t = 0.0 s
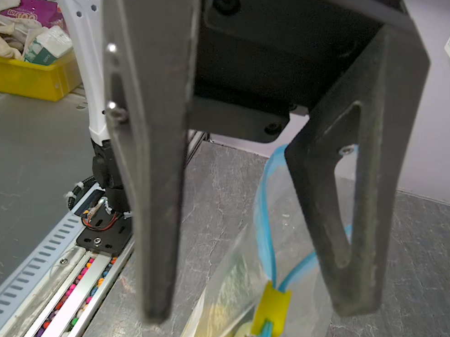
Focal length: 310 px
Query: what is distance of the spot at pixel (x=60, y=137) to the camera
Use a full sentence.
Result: The spot at pixel (x=60, y=137) lies at roughly 27.7 inches from the camera.
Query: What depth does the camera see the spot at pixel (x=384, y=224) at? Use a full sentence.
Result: The depth of the spot at pixel (x=384, y=224) is 3.3 inches.
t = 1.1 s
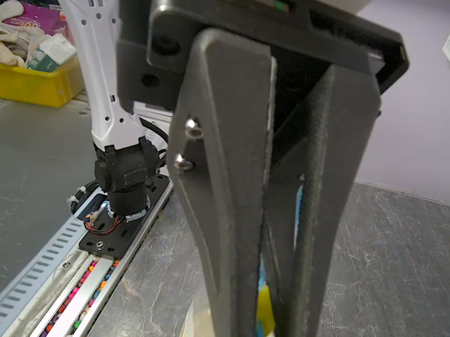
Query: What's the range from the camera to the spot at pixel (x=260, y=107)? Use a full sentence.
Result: Relative to the camera, the spot at pixel (x=260, y=107) sits at a depth of 3.4 inches.
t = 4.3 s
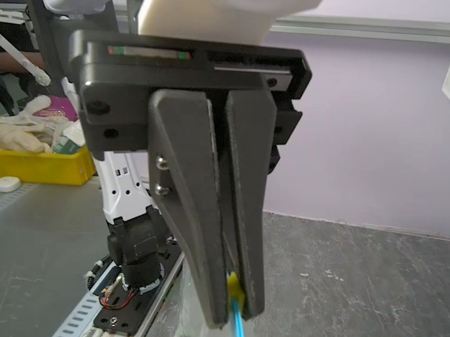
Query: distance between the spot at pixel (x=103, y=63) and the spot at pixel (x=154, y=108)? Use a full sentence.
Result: The Euclidean distance from the spot at pixel (x=103, y=63) to the spot at pixel (x=154, y=108) measures 0.9 inches.
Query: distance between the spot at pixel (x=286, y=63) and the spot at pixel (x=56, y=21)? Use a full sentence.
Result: The direct distance between the spot at pixel (x=286, y=63) and the spot at pixel (x=56, y=21) works out to 13.7 inches.
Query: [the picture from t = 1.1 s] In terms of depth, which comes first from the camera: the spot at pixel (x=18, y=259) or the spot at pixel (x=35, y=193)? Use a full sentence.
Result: Depth-wise, of the spot at pixel (x=18, y=259) and the spot at pixel (x=35, y=193), the nearer is the spot at pixel (x=18, y=259).
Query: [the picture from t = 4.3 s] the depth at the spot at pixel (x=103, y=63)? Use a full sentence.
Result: The camera sees the spot at pixel (x=103, y=63) at a depth of 4.6 inches.
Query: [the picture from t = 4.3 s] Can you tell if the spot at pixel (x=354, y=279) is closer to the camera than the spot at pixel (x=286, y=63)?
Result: No
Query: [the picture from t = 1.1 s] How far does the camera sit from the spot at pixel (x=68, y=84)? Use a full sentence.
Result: From the look of it, the spot at pixel (x=68, y=84) is 32.2 inches from the camera.
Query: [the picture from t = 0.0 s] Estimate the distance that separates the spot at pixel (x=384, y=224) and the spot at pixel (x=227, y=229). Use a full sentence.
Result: Going straight from the spot at pixel (x=384, y=224) to the spot at pixel (x=227, y=229) covers 18.8 inches.
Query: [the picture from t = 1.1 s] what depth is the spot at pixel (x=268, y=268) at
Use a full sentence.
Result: The z-distance from the camera to the spot at pixel (x=268, y=268) is 3.7 inches.
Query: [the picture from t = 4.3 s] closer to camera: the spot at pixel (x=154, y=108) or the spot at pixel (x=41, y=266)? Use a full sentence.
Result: Checking the spot at pixel (x=154, y=108) against the spot at pixel (x=41, y=266), the one with less depth is the spot at pixel (x=154, y=108).
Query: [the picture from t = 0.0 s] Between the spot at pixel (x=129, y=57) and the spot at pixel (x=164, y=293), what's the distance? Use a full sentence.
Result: The distance of the spot at pixel (x=129, y=57) from the spot at pixel (x=164, y=293) is about 2.0 inches.
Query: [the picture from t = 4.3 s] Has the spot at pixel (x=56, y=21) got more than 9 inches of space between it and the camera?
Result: Yes
